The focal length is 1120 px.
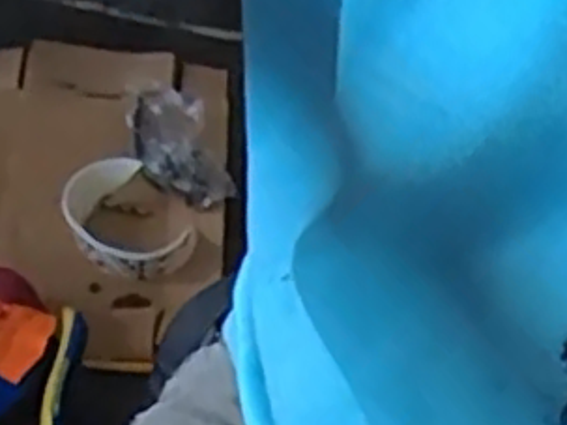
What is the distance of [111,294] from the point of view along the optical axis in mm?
878

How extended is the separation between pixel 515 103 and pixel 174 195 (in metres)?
0.706

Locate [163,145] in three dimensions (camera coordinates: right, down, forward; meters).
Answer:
(-0.104, -0.058, 0.960)

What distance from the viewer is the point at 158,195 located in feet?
3.038

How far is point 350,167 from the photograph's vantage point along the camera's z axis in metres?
0.282

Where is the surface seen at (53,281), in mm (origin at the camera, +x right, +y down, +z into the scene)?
(-182, 55, 874)

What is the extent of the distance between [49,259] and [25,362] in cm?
15.2

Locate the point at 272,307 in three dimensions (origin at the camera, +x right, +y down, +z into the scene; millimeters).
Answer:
(-4, 31, 368)

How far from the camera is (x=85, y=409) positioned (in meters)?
0.807

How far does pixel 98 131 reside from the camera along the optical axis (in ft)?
3.211

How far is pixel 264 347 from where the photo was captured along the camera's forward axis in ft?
1.202

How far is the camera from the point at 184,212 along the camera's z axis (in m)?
0.918

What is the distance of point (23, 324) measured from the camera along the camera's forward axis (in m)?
0.771

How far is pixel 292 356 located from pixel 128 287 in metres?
0.546

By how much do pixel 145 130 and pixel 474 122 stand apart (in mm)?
759

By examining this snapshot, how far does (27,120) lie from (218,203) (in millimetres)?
188

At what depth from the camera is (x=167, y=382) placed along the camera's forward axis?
0.451 m
